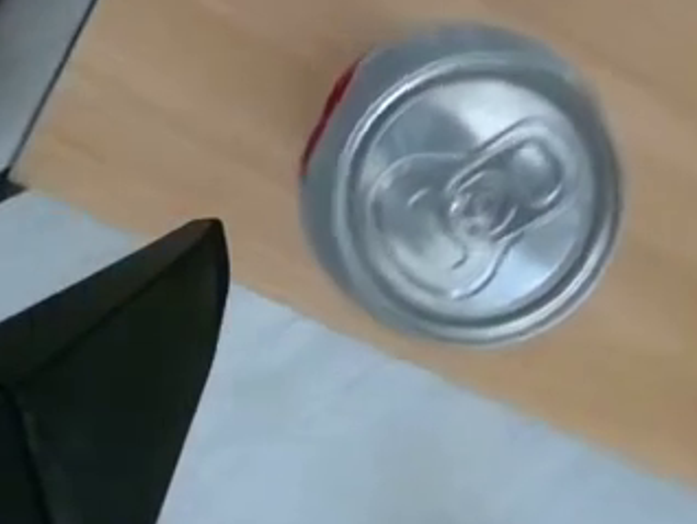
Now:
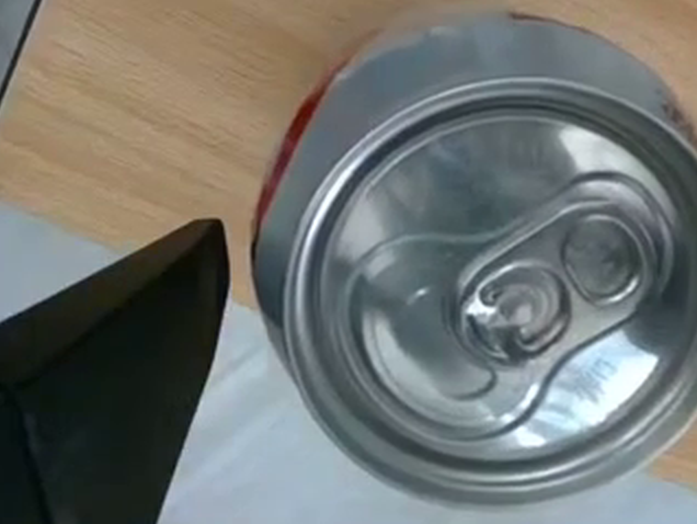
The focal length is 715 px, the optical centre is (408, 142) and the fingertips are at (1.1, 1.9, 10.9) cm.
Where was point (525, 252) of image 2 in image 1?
[487, 167]
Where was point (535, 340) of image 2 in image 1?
[494, 228]
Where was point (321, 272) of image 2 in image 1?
[357, 179]
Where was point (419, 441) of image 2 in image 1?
[418, 306]
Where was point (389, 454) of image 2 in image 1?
[398, 316]
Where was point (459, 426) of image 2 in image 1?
[444, 290]
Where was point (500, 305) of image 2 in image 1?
[471, 203]
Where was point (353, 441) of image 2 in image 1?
[374, 306]
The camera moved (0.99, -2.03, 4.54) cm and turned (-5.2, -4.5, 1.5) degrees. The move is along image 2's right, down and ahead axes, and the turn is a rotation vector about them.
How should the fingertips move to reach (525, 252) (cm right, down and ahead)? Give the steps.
In image 1: (487, 167)
Lens distortion: small
Corrected for the turn = (487, 167) rotated by (5.2, 4.5, -1.5) degrees = (544, 99)
Parallax in y = 99 - 252 = -153 px
Pixels from centre = 99 - 142 = -43 px
Depth = (focal length * move down - pixels from centre * move ahead) / parallax = (715 * (-2.03) - (-43) * 4.54) / (-153) = (-1451.45 - (-195.22)) / (-153) = -1256.23 / (-153) = 8.2 cm
Right of the camera = (x - centre x) * depth / focal length = (525 - 408) * 8.2 / 715 = 1.3 cm
Down from the camera = (y - centre y) * depth / focal length = (252 - 142) * 8.2 / 715 = 1.3 cm
Offset = (right, down, depth) - fingertips = (1.3, 1.3, 8.2) - (1.1, 1.9, 10.9) = (0.2, -0.6, -2.7) cm
Between the fingers? maybe
